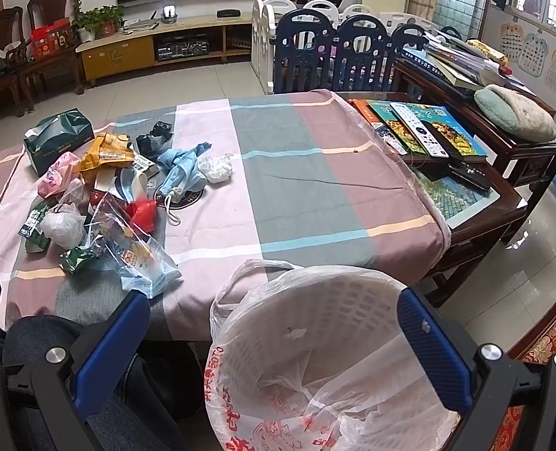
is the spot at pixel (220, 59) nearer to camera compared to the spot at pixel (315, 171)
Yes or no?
no

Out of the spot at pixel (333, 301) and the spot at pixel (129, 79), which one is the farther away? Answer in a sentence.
Between the spot at pixel (333, 301) and the spot at pixel (129, 79), the greater distance from the camera belongs to the spot at pixel (129, 79).

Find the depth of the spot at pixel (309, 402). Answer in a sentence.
From the viewpoint of this photo, the spot at pixel (309, 402) is 17.3 inches away.

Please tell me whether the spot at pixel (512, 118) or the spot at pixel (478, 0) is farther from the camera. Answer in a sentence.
Looking at the spot at pixel (512, 118) and the spot at pixel (478, 0), the one further back is the spot at pixel (478, 0).

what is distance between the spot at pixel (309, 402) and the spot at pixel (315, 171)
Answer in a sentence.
Measured point to point, the spot at pixel (309, 402) and the spot at pixel (315, 171) are 15.9 inches apart.

